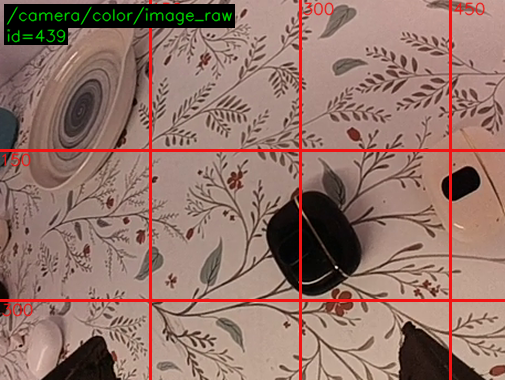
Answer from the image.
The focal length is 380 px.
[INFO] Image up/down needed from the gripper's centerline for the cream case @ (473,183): up
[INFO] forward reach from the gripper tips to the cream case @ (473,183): 71 mm
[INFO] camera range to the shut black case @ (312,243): 187 mm
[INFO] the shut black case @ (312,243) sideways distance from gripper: right 31 mm
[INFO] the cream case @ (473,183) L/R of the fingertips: right
